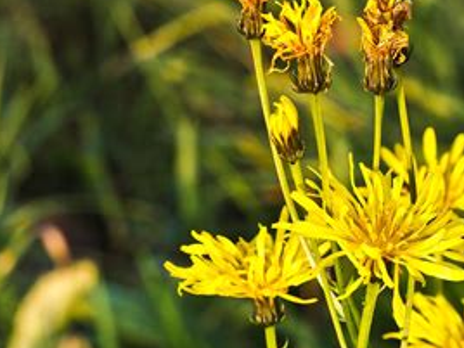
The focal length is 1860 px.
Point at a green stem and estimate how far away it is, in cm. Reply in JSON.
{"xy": [288, 199], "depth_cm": 27.7}
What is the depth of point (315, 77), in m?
0.286
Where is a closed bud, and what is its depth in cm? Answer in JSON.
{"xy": [286, 130], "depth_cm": 28.7}
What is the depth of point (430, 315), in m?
0.312
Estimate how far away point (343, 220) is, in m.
0.280
